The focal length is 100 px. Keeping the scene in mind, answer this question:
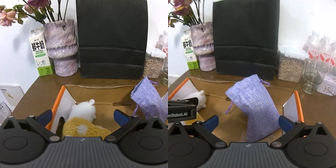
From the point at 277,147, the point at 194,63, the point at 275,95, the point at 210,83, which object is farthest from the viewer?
the point at 194,63

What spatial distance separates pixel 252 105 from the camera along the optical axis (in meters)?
0.189

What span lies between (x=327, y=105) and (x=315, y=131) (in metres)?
0.304

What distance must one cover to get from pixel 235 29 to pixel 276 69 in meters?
0.233

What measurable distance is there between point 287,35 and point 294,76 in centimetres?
18.4

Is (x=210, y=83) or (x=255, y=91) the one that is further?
(x=210, y=83)

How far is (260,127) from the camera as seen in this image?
0.187 m

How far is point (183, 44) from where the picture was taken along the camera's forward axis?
38.9 centimetres

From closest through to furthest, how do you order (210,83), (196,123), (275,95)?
(196,123) < (275,95) < (210,83)

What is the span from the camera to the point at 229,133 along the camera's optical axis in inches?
7.96

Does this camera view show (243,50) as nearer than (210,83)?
No

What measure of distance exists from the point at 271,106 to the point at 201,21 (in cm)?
41.3

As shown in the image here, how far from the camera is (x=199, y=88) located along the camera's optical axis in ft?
0.968

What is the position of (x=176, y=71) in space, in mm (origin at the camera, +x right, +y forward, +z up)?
(-700, 693, 136)

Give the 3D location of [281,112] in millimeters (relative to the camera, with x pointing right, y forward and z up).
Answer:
(83, 251, -78)

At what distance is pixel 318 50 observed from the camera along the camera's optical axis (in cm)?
31.6

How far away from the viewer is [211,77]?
0.404 metres

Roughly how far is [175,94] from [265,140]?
273 mm

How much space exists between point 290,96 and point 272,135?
0.111 meters

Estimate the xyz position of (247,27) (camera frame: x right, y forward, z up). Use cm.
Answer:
(-1.5, 29.3, 19.8)

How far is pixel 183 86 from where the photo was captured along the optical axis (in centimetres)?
24.6

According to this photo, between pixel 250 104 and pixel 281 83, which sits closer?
pixel 250 104

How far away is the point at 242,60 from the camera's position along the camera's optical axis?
14.59 inches
